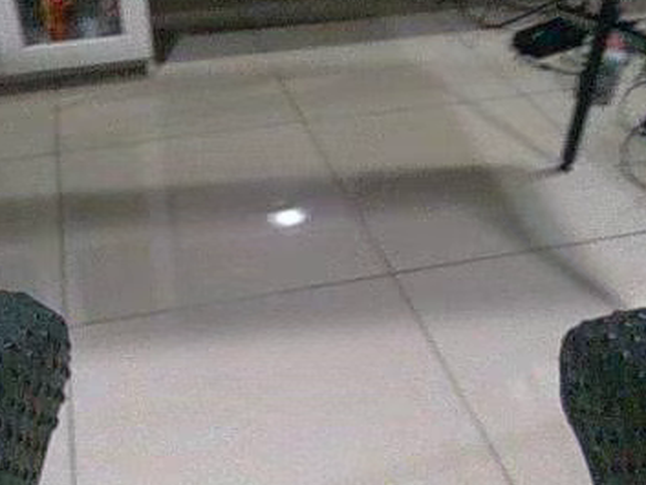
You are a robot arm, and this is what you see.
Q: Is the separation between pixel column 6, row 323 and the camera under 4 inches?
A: yes
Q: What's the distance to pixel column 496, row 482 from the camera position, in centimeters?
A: 95.2 centimeters
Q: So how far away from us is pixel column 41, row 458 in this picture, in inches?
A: 3.5 inches
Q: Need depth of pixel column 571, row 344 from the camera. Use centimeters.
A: 10.2 centimeters
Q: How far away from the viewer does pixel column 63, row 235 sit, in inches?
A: 50.5 inches
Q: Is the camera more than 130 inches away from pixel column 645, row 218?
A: no
